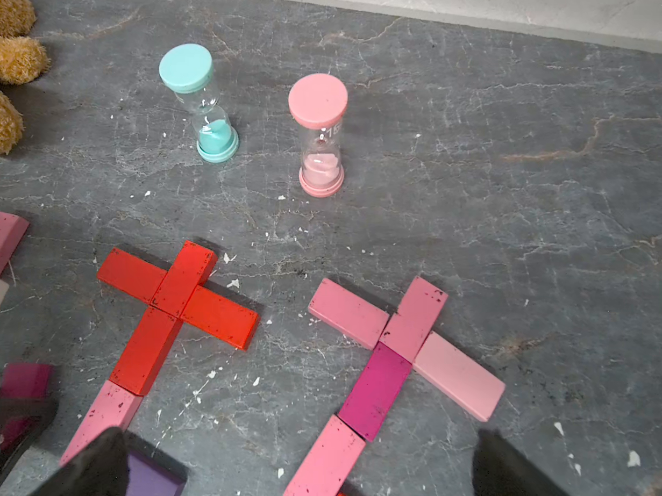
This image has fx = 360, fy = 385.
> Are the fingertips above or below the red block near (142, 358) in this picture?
In the picture, the fingertips are below the red block near (142, 358).
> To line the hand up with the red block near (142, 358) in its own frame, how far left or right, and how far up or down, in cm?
Aligning the claw with the red block near (142, 358) in the tool frame takes 13.0 centimetres left and 11.8 centimetres down.
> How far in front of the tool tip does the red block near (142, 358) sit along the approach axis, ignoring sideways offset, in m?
Roughly 0.153 metres ahead of the tips.
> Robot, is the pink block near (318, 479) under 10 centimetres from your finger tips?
no
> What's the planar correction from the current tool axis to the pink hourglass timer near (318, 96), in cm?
Move the gripper 0.8 centimetres right and 5.7 centimetres up.
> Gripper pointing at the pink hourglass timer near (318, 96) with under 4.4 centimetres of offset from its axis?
no
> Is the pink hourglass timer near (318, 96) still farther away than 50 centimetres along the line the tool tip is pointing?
no
